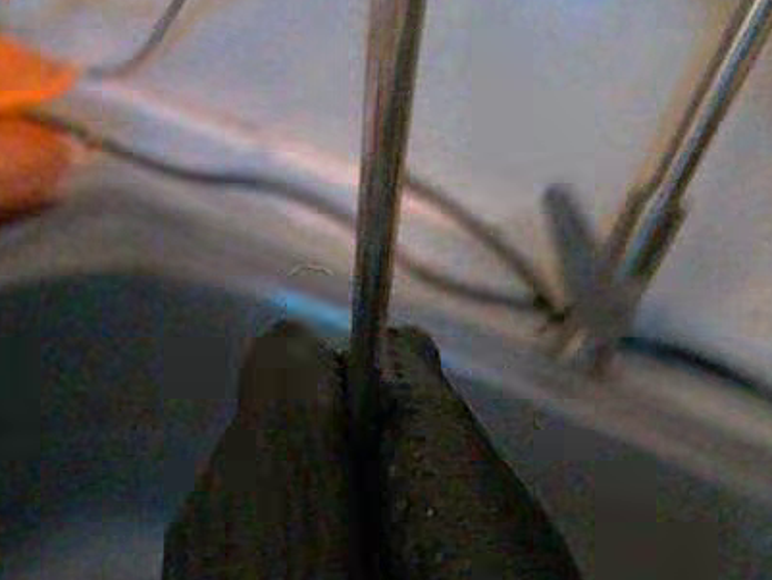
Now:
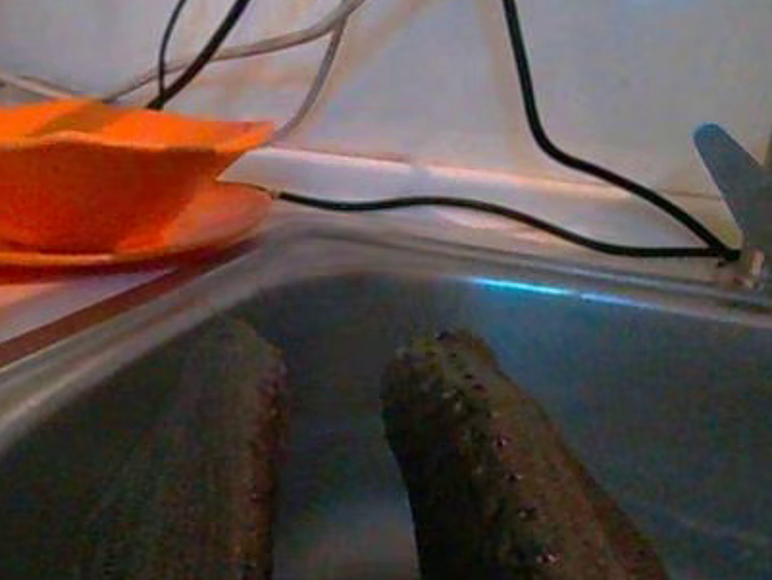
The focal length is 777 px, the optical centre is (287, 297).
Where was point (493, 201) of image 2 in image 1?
[336, 201]
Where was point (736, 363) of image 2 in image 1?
[531, 443]
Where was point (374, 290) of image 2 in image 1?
[168, 291]
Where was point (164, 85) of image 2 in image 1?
out of view
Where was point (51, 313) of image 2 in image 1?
out of view
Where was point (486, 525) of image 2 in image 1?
on the gripper
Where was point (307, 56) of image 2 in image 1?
out of view
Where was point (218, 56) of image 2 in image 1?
out of view
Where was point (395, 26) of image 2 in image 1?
out of view
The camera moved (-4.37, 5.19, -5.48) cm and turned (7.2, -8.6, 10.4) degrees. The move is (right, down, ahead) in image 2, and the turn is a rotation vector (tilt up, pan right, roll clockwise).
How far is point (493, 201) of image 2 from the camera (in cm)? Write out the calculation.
Match in image 1: (336, 201)
Lens distortion: small
Without the rotation = (336, 201) rotated by (-7.2, 8.6, -10.4) degrees = (444, 280)
Shift in y = 280 - 201 = 79 px
Pixels from centre = 280 - 297 = -17 px
Depth = (focal length * move down - pixels from centre * move ahead) / shift = (777 * 5.19 - (-17) * (-5.48)) / 79 = (4032.63 - 93.16) / 79 = 3939.47 / 79 = 49.9 cm
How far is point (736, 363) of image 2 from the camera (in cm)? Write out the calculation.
Match in image 1: (531, 443)
Lens distortion: small
Without the rotation = (531, 443) rotated by (-7.2, 8.6, -10.4) degrees = (710, 497)
Shift in y = 497 - 363 = 134 px
Pixels from centre = 497 - 297 = 200 px
Depth = (focal length * move down - pixels from centre * move ahead) / shift = (777 * 5.19 - 200 * (-5.48)) / 134 = (4032.63 - (-1096)) / 134 = 5128.63 / 134 = 38.3 cm
